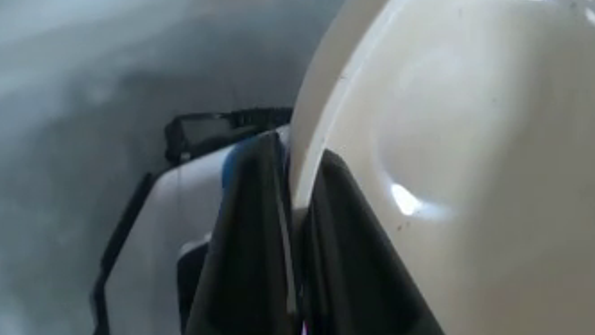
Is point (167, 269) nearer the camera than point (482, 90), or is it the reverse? point (482, 90)
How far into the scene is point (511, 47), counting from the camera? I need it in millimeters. 189
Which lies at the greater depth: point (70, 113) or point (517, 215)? point (70, 113)
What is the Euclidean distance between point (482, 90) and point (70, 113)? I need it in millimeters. 709
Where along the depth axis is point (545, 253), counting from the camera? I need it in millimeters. 205
